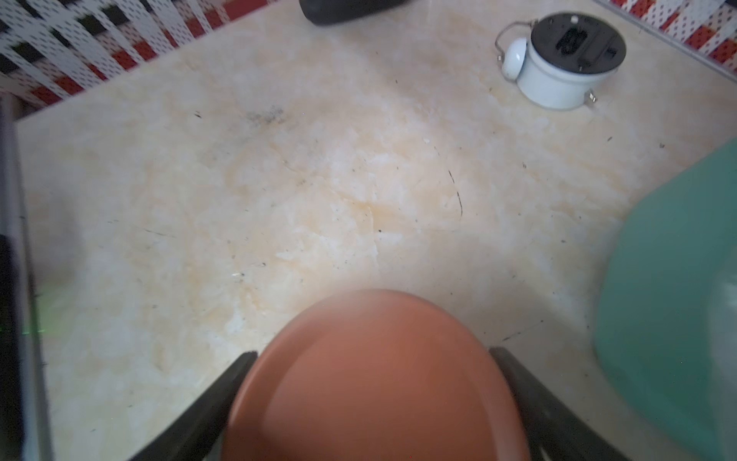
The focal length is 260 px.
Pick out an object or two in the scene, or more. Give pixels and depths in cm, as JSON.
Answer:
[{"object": "terracotta brown lid", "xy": [374, 383], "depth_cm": 7.6}]

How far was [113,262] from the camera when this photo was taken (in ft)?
0.80

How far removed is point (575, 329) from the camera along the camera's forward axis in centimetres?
20.3

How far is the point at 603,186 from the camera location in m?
0.25

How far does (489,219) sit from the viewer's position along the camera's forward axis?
241mm

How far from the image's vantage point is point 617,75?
29.9 cm

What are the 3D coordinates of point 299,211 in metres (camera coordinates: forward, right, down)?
(0.254, -0.070, -0.014)

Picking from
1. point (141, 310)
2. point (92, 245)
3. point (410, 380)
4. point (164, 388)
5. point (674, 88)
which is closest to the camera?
point (410, 380)

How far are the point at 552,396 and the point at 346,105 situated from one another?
301 millimetres

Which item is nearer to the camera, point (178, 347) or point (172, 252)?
point (178, 347)

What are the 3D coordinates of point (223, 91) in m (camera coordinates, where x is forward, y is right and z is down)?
(0.322, -0.185, -0.158)

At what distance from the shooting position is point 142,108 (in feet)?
1.04

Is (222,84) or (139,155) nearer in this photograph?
(139,155)

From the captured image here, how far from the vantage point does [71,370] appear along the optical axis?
0.690ft

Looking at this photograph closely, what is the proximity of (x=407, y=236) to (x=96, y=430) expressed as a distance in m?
0.28

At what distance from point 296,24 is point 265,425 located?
0.43 m

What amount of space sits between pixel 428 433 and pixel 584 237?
24.1cm

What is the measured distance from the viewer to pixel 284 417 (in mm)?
72
